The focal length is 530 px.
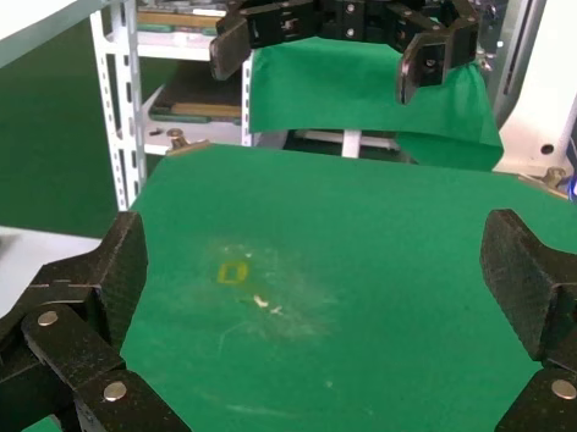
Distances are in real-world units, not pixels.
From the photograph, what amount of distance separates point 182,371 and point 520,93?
1799 mm

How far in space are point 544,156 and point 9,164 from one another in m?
2.211

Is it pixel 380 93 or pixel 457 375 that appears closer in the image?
pixel 457 375

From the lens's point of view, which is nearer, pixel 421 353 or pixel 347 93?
pixel 421 353

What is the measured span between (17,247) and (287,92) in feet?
2.799

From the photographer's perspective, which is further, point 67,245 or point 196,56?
point 196,56

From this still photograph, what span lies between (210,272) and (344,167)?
31.1 cm

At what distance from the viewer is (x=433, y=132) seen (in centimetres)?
145.1

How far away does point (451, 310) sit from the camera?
1.940ft

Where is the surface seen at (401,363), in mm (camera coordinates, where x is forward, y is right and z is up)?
(525, 109, -143)

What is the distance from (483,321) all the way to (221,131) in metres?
1.547

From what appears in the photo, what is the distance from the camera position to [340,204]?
743mm

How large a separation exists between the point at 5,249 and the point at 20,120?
6.950 ft

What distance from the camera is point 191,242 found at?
64.9 centimetres

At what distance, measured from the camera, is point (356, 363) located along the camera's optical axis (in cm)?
52.2

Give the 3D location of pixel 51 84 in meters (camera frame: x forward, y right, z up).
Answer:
(2.972, -1.355, 0.753)

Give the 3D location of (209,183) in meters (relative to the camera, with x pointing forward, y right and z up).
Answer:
(0.758, -0.113, 0.047)

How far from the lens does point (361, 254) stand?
25.85 inches

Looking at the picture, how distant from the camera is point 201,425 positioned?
45.3 centimetres

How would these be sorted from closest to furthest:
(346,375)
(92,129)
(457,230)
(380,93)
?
(346,375), (457,230), (380,93), (92,129)

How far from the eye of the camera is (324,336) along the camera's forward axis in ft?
1.790

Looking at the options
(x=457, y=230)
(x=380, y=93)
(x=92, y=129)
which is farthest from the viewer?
(x=92, y=129)

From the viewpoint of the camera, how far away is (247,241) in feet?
2.161
